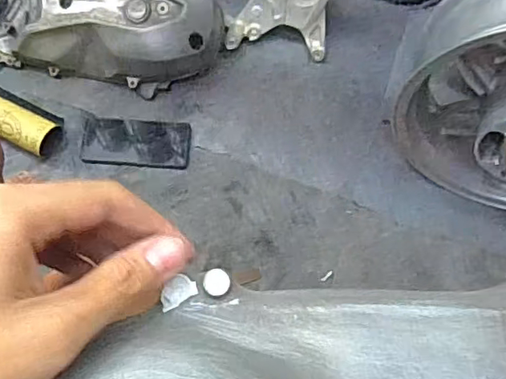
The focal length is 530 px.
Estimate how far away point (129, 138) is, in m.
0.827
